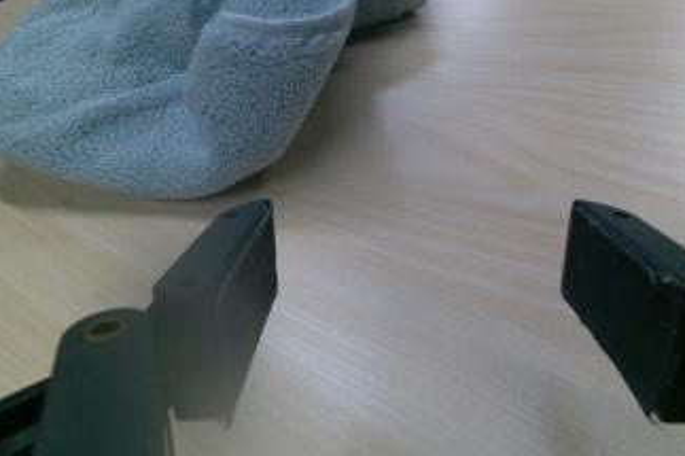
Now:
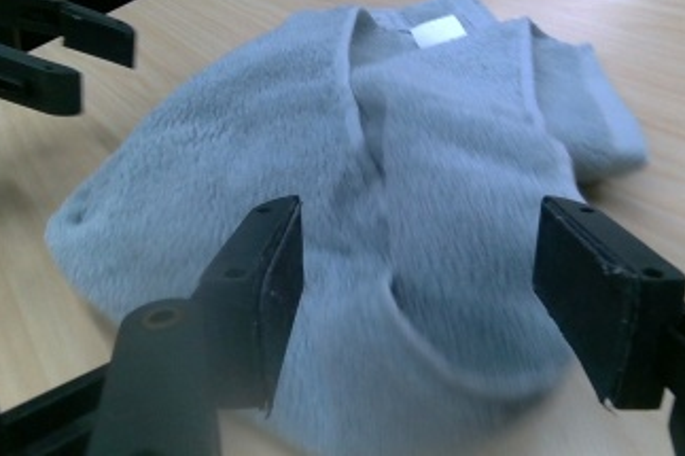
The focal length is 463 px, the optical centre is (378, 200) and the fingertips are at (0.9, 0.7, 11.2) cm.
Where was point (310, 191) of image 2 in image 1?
[171, 16]
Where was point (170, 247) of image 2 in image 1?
[60, 92]
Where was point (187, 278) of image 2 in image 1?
[83, 115]
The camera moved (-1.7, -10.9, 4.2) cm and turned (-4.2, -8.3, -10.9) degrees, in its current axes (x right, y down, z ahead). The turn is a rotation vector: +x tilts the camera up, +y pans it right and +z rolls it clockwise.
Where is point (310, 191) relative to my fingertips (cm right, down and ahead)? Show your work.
In image 1: (171, 16)
Lens distortion: small
Corrected for the turn = (171, 16) rotated by (4.2, 8.3, 10.9) degrees = (281, -44)
Shift in y = -44 - 191 = -235 px
Pixels from centre = -44 - 200 = -244 px
Depth = (focal length · move down - pixels from centre · move ahead) / shift = (463 · (-10.9) - (-244) · 4.2) / (-235) = (-5046.7 - (-1024.8)) / (-235) = -4021.9 / (-235) = 17.1 cm
Right of the camera = (x - centre x) · depth / focal length = (310 - 378) · 17.1 / 463 = -2.5 cm
Down from the camera = (y - centre y) · depth / focal length = (191 - 200) · 17.1 / 463 = -0.3 cm
From the fingertips = (right, down, depth) - fingertips = (-2.5, -0.3, 17.1) - (0.9, 0.7, 11.2) = (-3.4, -1.0, 5.9) cm
Between the fingers? no
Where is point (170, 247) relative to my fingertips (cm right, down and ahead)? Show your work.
In image 1: (60, 92)
Lens distortion: small
Corrected for the turn = (60, 92) rotated by (4.2, 8.3, 10.9) degrees = (171, 17)
Shift in y = 17 - 247 = -230 px
Pixels from centre = 17 - 200 = -183 px
Depth = (focal length · move down - pixels from centre · move ahead) / shift = (463 · (-10.9) - (-183) · 4.2) / (-230) = (-5046.7 - (-768.6)) / (-230) = -4278.1 / (-230) = 18.6 cm
Right of the camera = (x - centre x) · depth / focal length = (170 - 378) · 18.6 / 463 = -8.4 cm
Down from the camera = (y - centre y) · depth / focal length = (247 - 200) · 18.6 / 463 = 1.9 cm
From the fingertips = (right, down, depth) - fingertips = (-8.4, 1.9, 18.6) - (0.9, 0.7, 11.2) = (-9.3, 1.2, 7.4) cm
Between the fingers? no
